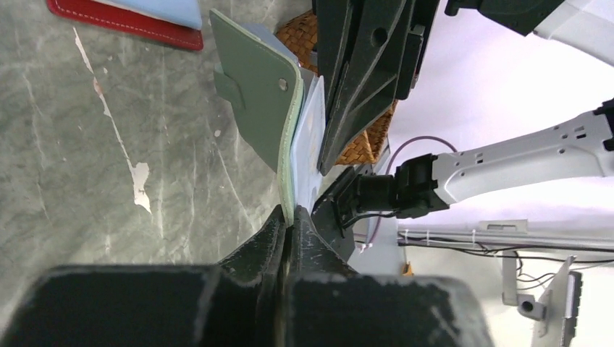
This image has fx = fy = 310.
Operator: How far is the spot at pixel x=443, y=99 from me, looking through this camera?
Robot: 708 mm
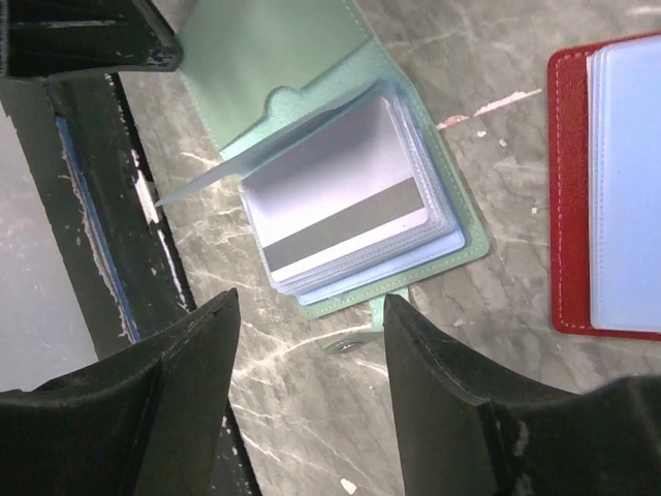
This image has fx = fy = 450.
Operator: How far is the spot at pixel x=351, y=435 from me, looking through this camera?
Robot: 246 mm
